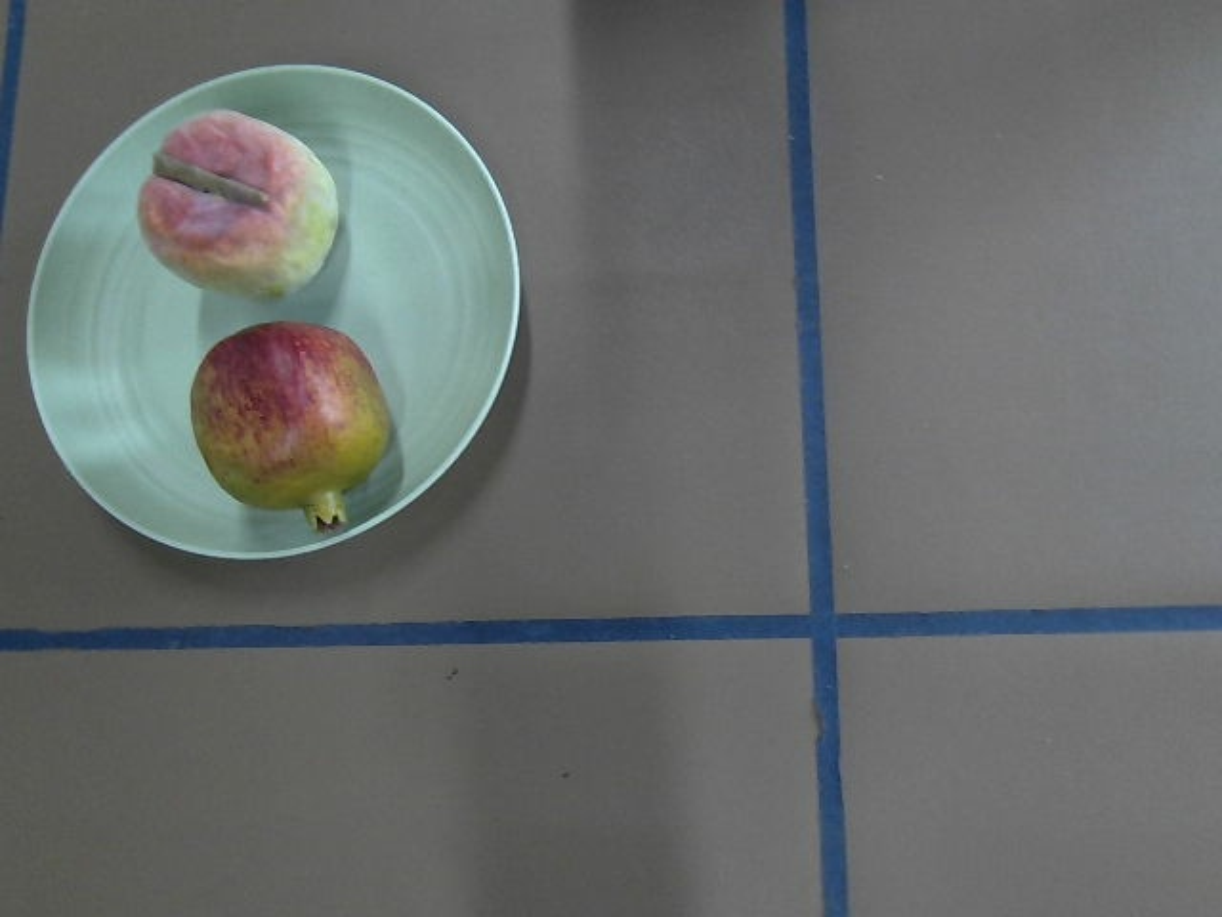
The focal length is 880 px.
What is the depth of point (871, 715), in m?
0.365
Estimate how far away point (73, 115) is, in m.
0.450
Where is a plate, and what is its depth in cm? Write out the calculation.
Pixel: (417, 281)
Edges: (90, 495), (456, 129)
Apparent size = sqrt((456 - 90)^2 + (495 - 129)^2) = 518 px
Physical size: about 22.6 cm
Distance = focal length * physical size / apparent size = 880 * 22.6 / 518 = 38.4 cm
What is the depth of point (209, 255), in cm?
35.5
